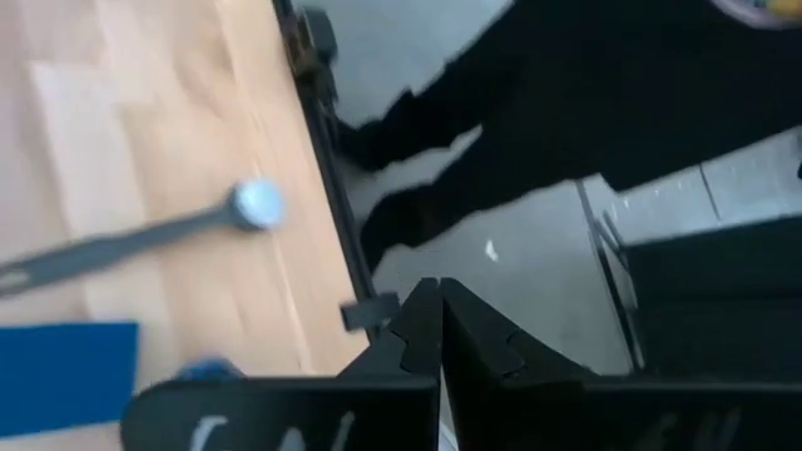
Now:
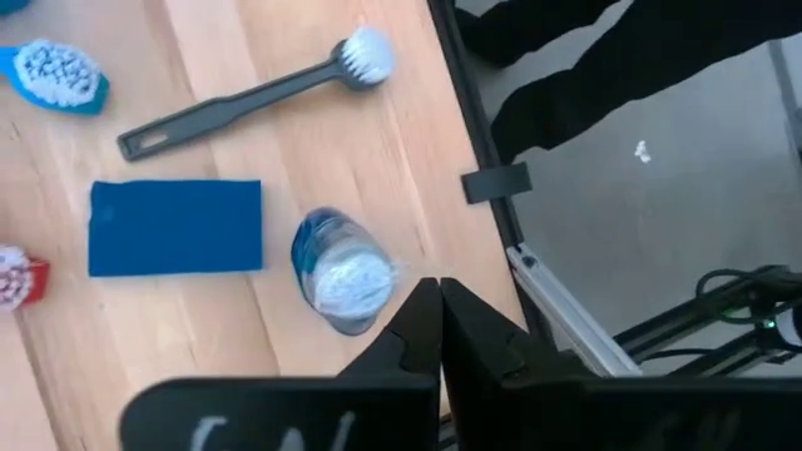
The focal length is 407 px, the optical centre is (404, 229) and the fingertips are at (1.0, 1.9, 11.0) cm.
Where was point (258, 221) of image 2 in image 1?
[132, 364]
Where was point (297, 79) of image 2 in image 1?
[188, 222]
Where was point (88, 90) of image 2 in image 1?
out of view
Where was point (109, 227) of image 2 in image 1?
out of view
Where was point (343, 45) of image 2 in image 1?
[238, 192]
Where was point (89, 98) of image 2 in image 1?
out of view
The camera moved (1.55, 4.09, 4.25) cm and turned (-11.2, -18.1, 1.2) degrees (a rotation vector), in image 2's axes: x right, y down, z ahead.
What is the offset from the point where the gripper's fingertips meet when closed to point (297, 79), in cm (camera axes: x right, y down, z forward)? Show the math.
In image 1: (188, 222)
Lens distortion: small
Without the rotation = (188, 222) rotated by (11.2, 18.1, -1.2) degrees = (330, 148)
Parallax in y = 148 - 79 = 69 px
Pixels from centre = 148 - 229 = -81 px
Depth = (focal length * move down - pixels from centre * move ahead) / parallax = (407 * 4.09 - (-81) * 4.25) / 69 = (1664.63 - (-344.25)) / 69 = 2008.88 / 69 = 29.1 cm
Right of the camera = (x - centre x) * depth / focal length = (297 - 404) * 29.1 / 407 = -7.7 cm
Down from the camera = (y - centre y) * depth / focal length = (79 - 229) * 29.1 / 407 = -10.7 cm
Offset = (right, down, depth) - fingertips = (-7.7, -10.7, 29.1) - (1.0, 1.9, 11.0) = (-8.7, -12.6, 18.1) cm
Between the fingers? no
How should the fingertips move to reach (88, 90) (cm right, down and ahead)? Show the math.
In image 1: out of view, so can't triangulate
Depth ≈ 24.6 cm
Right of the camera ≈ -19.4 cm
Down from the camera ≈ -8.5 cm
Offset = (right, down, depth) - fingertips = (-19.4, -8.5, 24.6) - (1.0, 1.9, 11.0) = (-20.4, -10.4, 13.6) cm
Between the fingers? no
